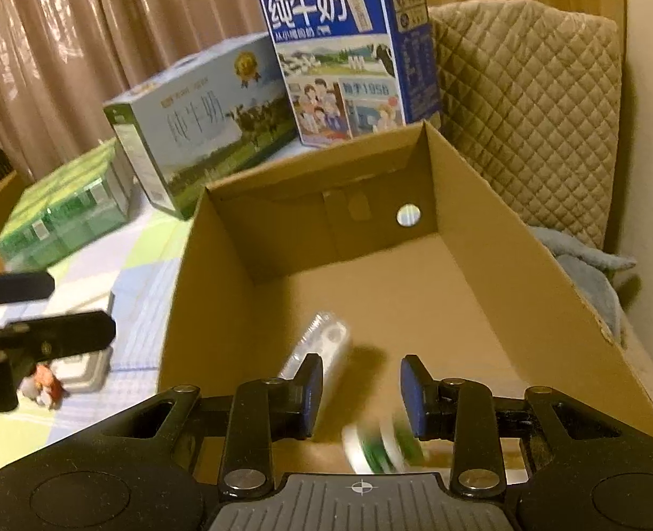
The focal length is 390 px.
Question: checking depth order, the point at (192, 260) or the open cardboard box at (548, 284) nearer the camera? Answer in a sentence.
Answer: Checking the point at (192, 260) against the open cardboard box at (548, 284), the one with less depth is the open cardboard box at (548, 284).

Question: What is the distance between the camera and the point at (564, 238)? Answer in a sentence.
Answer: The point at (564, 238) is at a depth of 652 mm.

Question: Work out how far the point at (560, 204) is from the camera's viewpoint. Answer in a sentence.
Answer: The point at (560, 204) appears at a camera distance of 656 mm.

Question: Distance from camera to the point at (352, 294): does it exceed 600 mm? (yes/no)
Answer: no

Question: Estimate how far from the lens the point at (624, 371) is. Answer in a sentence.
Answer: From the lens, the point at (624, 371) is about 129 mm away.

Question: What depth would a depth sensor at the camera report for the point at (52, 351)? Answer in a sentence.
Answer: Along the camera's viewing axis, the point at (52, 351) is 131 mm out.

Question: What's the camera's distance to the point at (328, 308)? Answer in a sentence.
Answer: The camera is separated from the point at (328, 308) by 380 mm.

